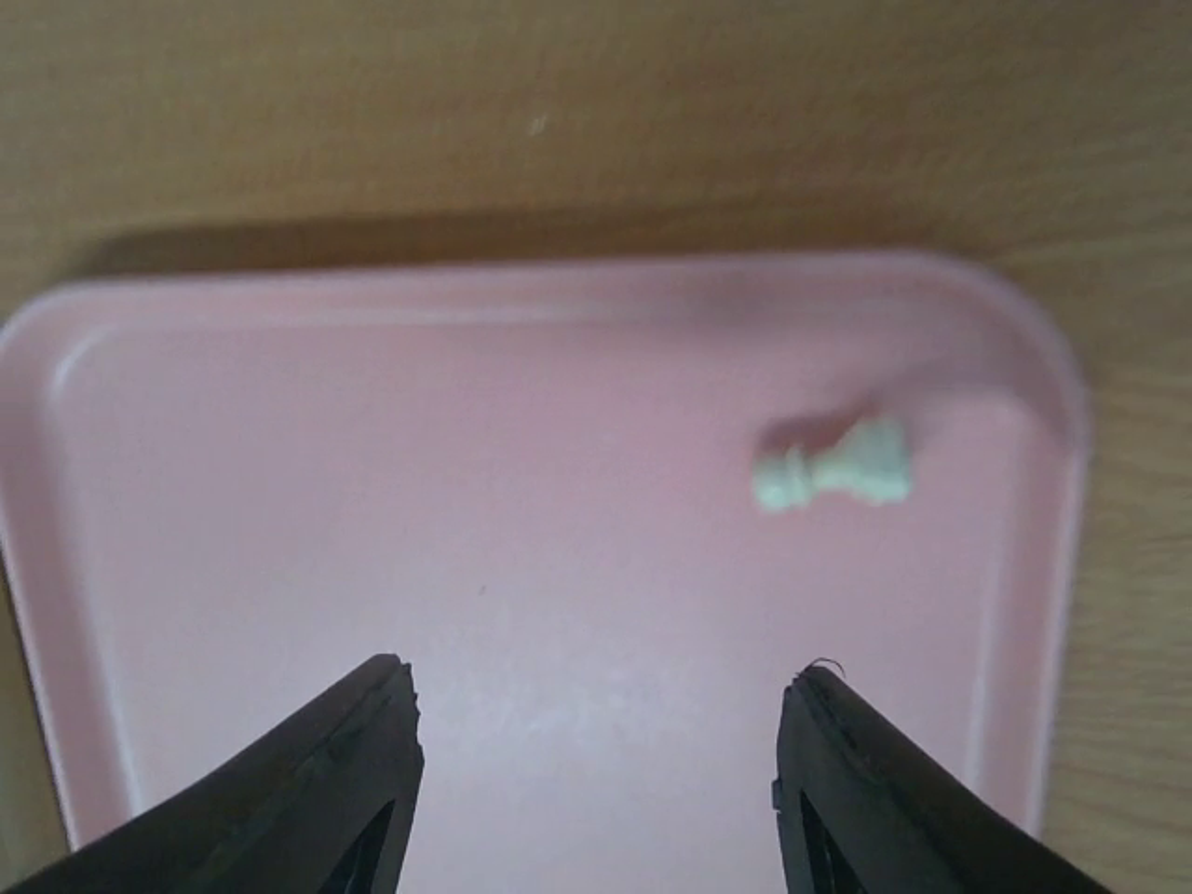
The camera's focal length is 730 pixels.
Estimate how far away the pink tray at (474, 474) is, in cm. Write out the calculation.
Physical size: about 22.2 cm
Opposite edges: (15, 602), (1069, 561)
Size in pixels = sqrt((1069 - 15)^2 + (602 - 561)^2) = 1055 px
Depth = focal length * physical size / size in pixels = 730 * 22.2 / 1055 = 15.4 cm
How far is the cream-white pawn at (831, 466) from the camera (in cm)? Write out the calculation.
Physical size: about 2.9 cm
Opposite edges: (753, 476), (907, 457)
Size in pixels = sqrt((907 - 753)^2 + (476 - 457)^2) = 155 px
Depth = focal length * physical size / size in pixels = 730 * 2.9 / 155 = 13.7 cm
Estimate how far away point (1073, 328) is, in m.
0.131
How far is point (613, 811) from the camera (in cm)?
16.9
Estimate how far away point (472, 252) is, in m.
0.145
